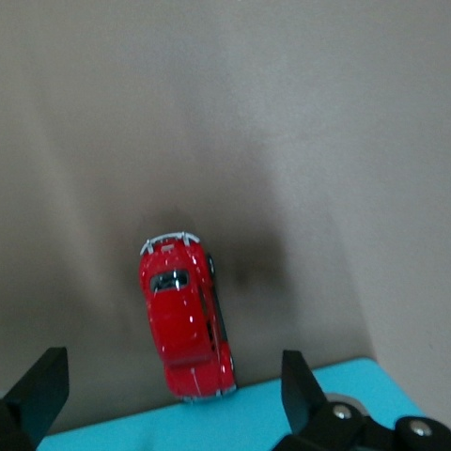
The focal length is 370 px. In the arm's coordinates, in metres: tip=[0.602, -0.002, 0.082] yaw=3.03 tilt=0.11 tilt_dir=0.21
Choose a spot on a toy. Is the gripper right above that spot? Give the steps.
Toy: at (183, 318)
Spot straight below the gripper: (191, 317)
Gap right in the image ≈ -0.005 m
Gap up in the image ≈ -0.001 m
Image right, in the arm's axes = (cos(yaw), sin(yaw)) = (cos(3.03), sin(3.03)) = (-0.994, 0.111)
Image up, in the arm's axes = (-sin(yaw), cos(yaw)) = (-0.111, -0.994)
Move = gap right × image right + gap up × image up = -0.005 × (-0.994, 0.111) + (-0.001) × (-0.111, -0.994) = (0.005, 0.000) m
Goal = tip + move = (0.602, -0.002) + (0.005, 0.000) = (0.607, -0.002) m
Distance to move = √(0.005² + 0.000²) = 0.005 m
Lined up (within 0.02 m)? 0.005 < 0.02, so yes
